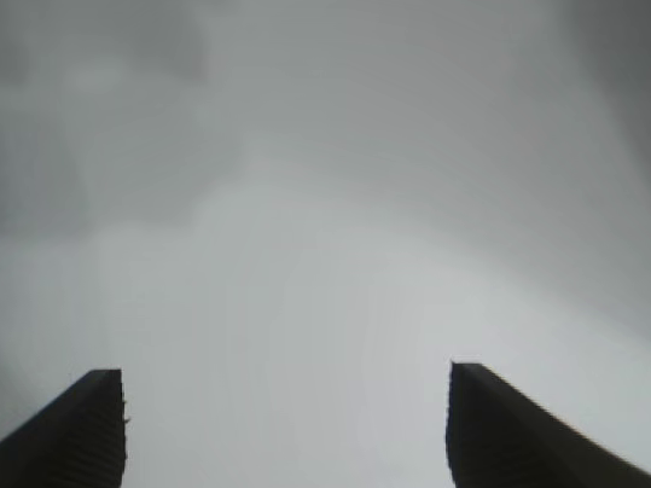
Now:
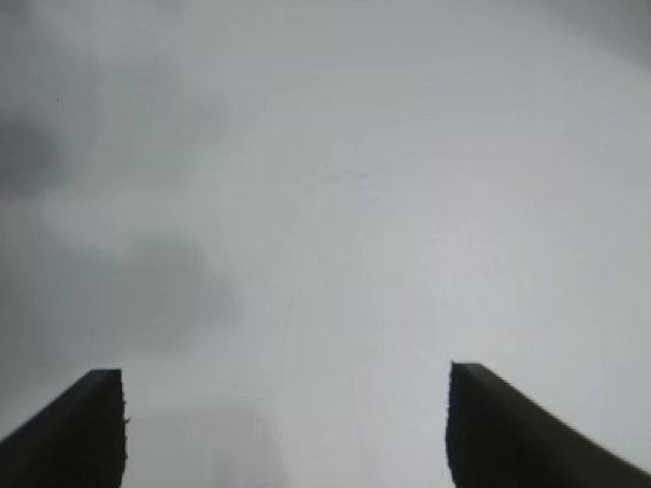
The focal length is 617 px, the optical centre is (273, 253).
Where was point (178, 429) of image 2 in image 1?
out of view
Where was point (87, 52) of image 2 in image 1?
hidden
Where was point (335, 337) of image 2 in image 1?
out of view
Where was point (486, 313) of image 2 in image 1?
out of view
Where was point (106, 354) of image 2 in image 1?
out of view
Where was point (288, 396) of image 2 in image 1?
out of view
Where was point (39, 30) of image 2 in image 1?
hidden
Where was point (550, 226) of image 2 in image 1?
out of view
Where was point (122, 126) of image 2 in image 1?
out of view
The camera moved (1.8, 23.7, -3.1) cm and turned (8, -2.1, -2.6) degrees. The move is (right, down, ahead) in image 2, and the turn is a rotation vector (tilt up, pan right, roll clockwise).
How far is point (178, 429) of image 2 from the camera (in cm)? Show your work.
In image 1: out of view, so can't triangulate
Depth ≈ 32.9 cm
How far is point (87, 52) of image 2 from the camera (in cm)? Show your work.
In image 1: hidden, so can't triangulate
Depth ≈ 33.0 cm
